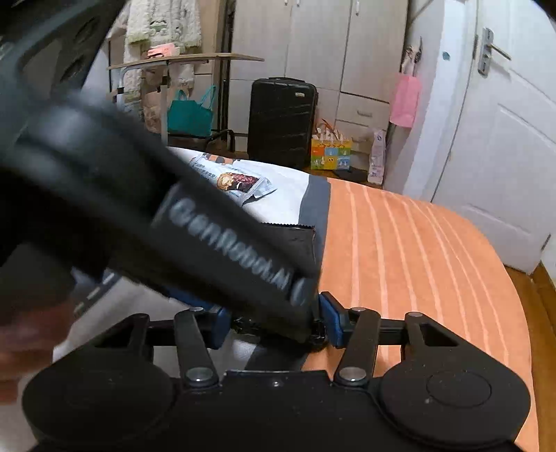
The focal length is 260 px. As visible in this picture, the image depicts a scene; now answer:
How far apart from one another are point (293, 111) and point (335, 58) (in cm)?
46.5

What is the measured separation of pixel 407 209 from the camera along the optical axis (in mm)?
310

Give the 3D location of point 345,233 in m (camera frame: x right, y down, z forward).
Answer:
(0.071, -0.008, 0.253)

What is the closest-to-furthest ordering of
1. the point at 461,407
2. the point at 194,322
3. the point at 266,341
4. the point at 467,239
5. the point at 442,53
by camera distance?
1. the point at 461,407
2. the point at 194,322
3. the point at 266,341
4. the point at 467,239
5. the point at 442,53

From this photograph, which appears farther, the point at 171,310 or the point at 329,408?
the point at 171,310

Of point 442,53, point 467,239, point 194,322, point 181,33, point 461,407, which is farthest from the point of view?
point 181,33

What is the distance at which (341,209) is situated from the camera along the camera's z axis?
29.9 cm

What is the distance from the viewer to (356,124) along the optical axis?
58.12 inches

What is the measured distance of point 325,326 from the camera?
12.3 cm

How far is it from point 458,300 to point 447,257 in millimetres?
63

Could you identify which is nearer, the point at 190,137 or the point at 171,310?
the point at 171,310

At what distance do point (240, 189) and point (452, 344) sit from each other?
25.5 centimetres

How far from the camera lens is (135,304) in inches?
6.48

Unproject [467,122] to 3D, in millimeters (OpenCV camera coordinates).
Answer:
(774, -479, 745)

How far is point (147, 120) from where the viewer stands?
4.560 feet

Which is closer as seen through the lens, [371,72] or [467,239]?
[467,239]

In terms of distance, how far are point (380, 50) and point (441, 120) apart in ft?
2.466

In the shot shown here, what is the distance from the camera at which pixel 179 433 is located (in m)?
0.036

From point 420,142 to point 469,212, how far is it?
1.318 ft

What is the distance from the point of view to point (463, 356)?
0.051m

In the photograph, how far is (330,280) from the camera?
0.635ft

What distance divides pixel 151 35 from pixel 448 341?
1658 millimetres

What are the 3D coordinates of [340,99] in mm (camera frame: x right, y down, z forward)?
(403, -880, 1400)
